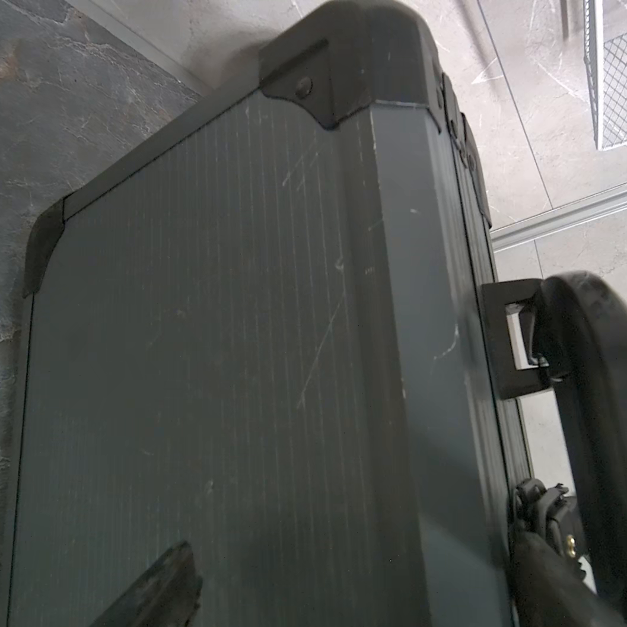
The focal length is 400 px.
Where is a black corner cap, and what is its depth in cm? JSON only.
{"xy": [355, 57], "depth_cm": 11.6}
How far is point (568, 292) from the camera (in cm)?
10.4
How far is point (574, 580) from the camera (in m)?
0.075
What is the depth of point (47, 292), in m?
0.185
